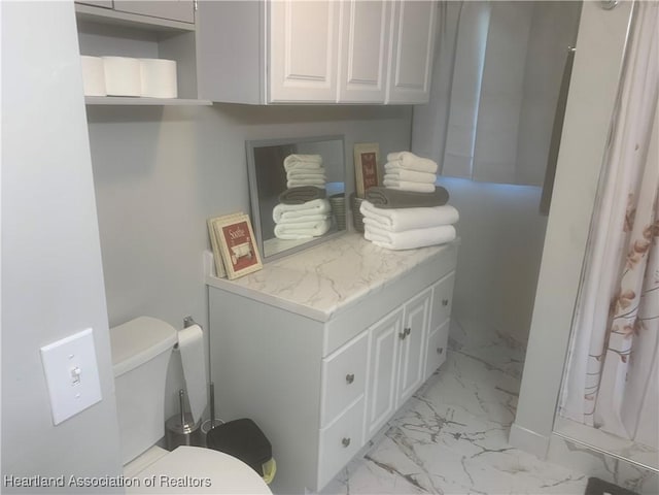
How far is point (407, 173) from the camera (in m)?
2.272
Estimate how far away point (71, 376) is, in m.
0.694
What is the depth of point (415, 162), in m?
2.270
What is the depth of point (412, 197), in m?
2.186
